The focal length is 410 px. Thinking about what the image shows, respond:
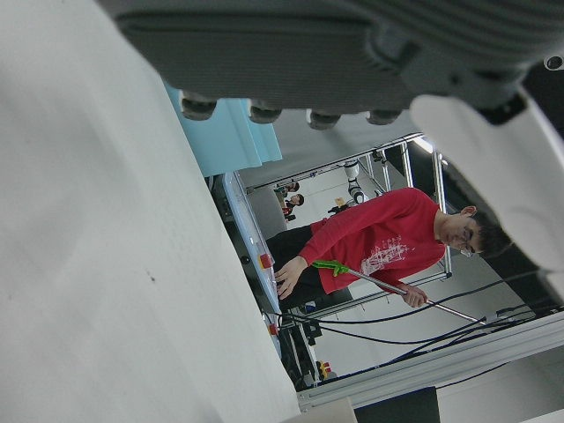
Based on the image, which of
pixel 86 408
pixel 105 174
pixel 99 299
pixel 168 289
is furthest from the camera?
pixel 168 289

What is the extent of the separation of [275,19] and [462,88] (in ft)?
0.116

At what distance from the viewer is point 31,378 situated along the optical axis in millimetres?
114

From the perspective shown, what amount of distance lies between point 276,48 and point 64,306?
0.114m

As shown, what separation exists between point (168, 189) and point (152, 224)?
6.3cm

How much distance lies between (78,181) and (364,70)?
144mm

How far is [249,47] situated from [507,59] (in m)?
0.044

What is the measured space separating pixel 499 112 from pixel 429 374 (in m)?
0.819

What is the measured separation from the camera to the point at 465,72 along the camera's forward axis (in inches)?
2.74

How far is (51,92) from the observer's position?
0.585 feet

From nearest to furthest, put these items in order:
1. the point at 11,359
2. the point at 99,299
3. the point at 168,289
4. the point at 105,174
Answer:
1. the point at 11,359
2. the point at 99,299
3. the point at 105,174
4. the point at 168,289

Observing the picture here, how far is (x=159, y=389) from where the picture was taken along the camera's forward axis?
0.199 metres

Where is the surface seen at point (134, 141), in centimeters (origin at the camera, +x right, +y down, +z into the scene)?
(-9.9, -4.5, 27.1)

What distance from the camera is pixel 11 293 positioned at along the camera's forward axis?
11.5cm

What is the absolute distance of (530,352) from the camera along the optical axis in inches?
30.93

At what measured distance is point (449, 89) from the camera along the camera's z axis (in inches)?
2.94

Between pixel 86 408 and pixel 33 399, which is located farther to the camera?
pixel 86 408

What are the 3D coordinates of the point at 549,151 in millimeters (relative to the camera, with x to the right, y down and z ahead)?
(49, -11, 75)

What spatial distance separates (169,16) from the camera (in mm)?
73

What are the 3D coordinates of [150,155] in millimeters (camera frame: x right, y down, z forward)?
(-97, -39, 296)

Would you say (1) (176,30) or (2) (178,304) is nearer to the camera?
(1) (176,30)

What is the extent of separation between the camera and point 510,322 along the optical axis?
0.823 meters
